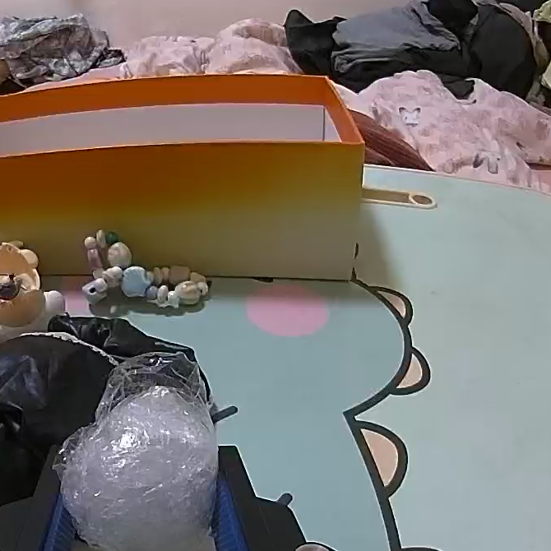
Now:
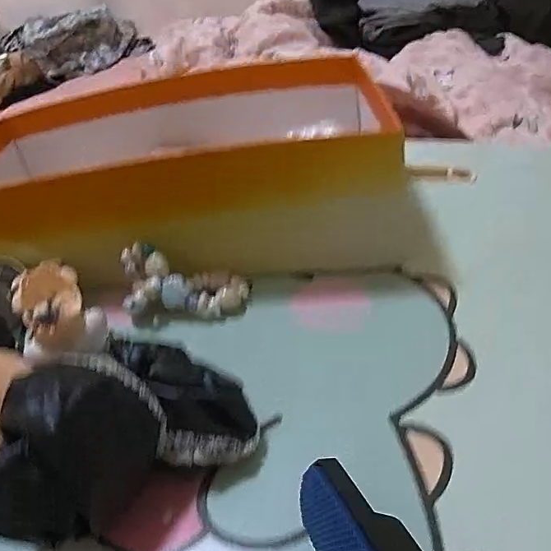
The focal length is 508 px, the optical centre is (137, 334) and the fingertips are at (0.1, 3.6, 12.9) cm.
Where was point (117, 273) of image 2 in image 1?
[76, 261]
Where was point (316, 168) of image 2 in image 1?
[281, 174]
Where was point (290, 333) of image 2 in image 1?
[248, 330]
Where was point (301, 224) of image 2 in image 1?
[262, 230]
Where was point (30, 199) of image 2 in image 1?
out of view
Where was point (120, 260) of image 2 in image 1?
[83, 246]
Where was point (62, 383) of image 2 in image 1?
[35, 356]
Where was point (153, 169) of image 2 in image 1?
[120, 157]
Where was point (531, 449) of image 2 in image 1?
[484, 453]
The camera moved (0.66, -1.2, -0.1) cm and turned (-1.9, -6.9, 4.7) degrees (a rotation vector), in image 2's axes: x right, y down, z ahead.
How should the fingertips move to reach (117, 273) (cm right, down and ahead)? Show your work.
Same point in image 1: (76, 261)
Lens distortion: small
Corrected for the turn = (76, 261) rotated by (1.9, 6.9, -4.7) degrees = (131, 247)
Parallax in y = 247 - 273 = -26 px
Pixels from centre = 247 - 334 = -87 px
Depth = (focal length × move down - pixels from centre × move ahead) / parallax = (508 × (-1.2) - (-87) × (-0.1)) / (-26) = (-609.6 - 8.7) / (-26) = -618.3 / (-26) = 23.8 cm
Right of the camera = (x - centre x) × depth / focal length = (117 - 137) × 23.8 / 508 = -0.9 cm
Down from the camera = (y - centre y) × depth / focal length = (273 - 334) × 23.8 / 508 = -2.9 cm
Offset = (right, down, depth) - fingertips = (-0.9, -2.9, 23.8) - (0.1, 3.6, 12.9) = (-1.0, -6.5, 10.9) cm
Between the fingers? no
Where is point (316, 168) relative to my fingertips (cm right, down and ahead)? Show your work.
Same point in image 1: (281, 174)
Lens distortion: large, but it has little effect on this depth
Corrected for the turn = (281, 174) rotated by (1.9, 6.9, -4.7) degrees = (337, 134)
Parallax in y = 134 - 168 = -34 px
Pixels from centre = 134 - 334 = -200 px
Depth = (focal length × move down - pixels from centre × move ahead) / parallax = (508 × (-1.2) - (-200) × (-0.1)) / (-34) = (-609.6 - 20) / (-34) = -629.6 / (-34) = 18.5 cm
Right of the camera ≈ 7.1 cm
Down from the camera ≈ -6.6 cm
Offset = (right, down, depth) - fingertips = (7.1, -6.6, 18.5) - (0.1, 3.6, 12.9) = (7.0, -10.2, 5.6) cm
Between the fingers? no
